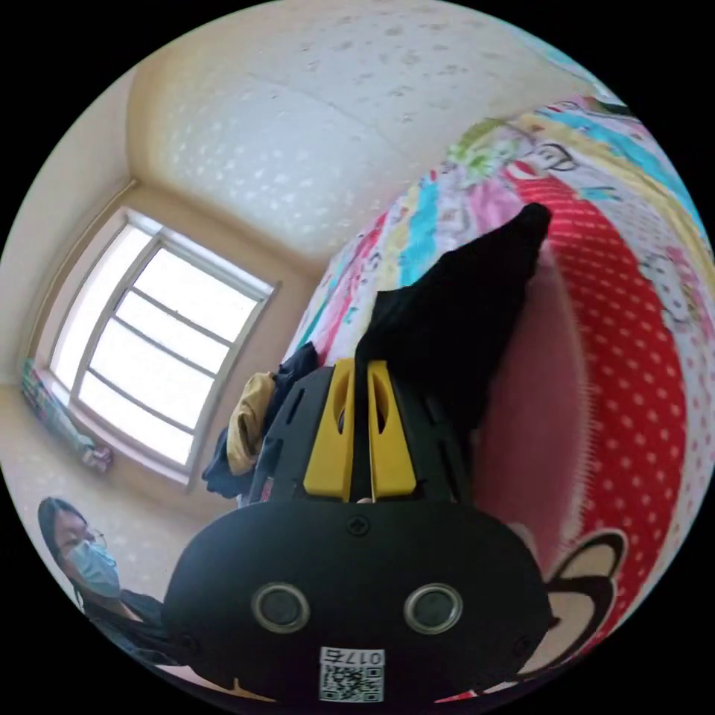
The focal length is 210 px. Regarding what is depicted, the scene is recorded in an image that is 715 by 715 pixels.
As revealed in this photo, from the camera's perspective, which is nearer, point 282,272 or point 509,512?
point 509,512

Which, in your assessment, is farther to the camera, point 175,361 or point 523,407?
point 175,361

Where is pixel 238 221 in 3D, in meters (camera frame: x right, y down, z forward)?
(-0.962, -1.146, 1.286)

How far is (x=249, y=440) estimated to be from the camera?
0.45m

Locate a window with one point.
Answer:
(150, 351)

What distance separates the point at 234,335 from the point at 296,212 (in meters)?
1.07

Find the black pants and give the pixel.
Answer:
(462, 313)

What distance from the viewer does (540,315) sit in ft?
0.58

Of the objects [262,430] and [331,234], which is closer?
[262,430]

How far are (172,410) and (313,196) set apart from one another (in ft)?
6.01

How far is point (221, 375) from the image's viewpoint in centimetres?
142.3

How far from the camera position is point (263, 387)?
0.53m

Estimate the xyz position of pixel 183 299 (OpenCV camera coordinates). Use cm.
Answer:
(-148.3, -55.5, 135.6)

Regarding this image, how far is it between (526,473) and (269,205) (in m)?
1.71

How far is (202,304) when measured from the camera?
1.44 meters

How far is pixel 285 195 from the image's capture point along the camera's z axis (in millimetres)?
1016

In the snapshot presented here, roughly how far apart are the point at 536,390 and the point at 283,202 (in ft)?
5.14

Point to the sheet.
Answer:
(633, 358)

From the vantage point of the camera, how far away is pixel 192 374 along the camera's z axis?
136.6 cm

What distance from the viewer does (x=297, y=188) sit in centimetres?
95.3
